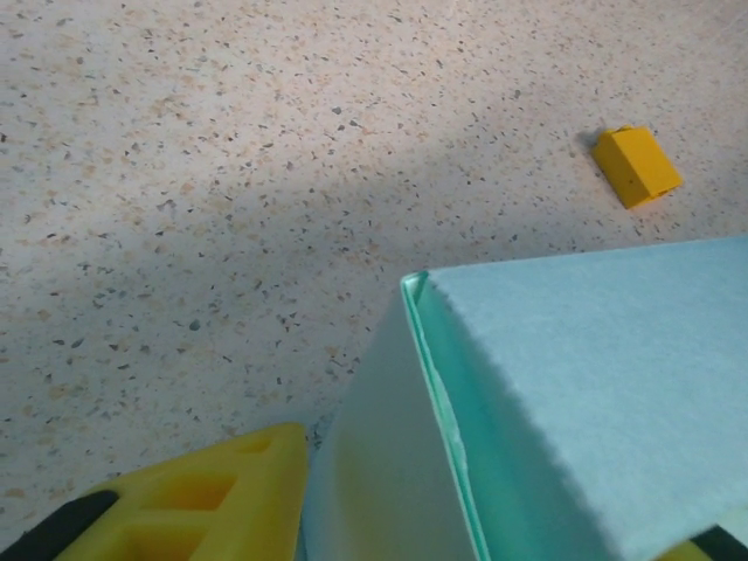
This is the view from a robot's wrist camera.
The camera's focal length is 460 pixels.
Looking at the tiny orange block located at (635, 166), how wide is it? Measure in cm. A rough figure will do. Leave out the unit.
4

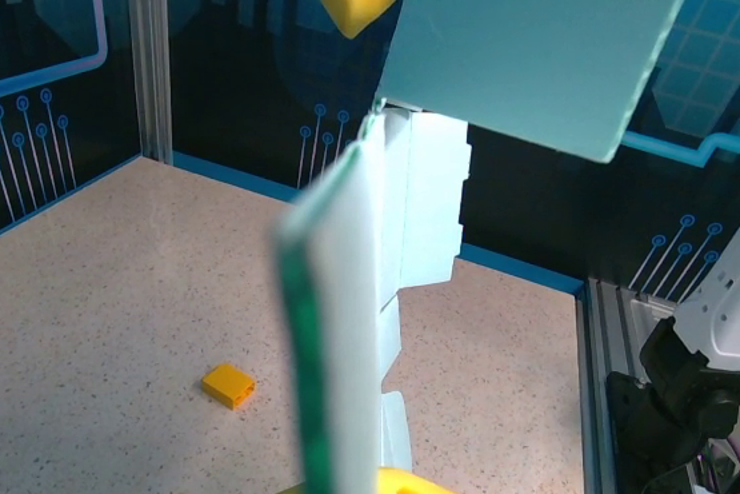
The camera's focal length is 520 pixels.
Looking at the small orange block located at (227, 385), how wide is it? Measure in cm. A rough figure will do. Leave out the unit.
5

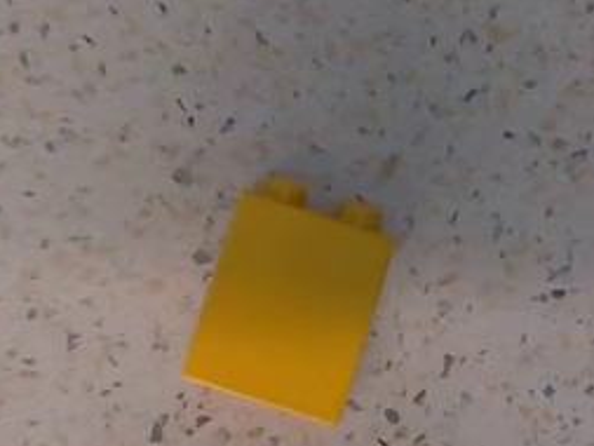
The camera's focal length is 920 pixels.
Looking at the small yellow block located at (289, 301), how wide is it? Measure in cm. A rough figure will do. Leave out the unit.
3

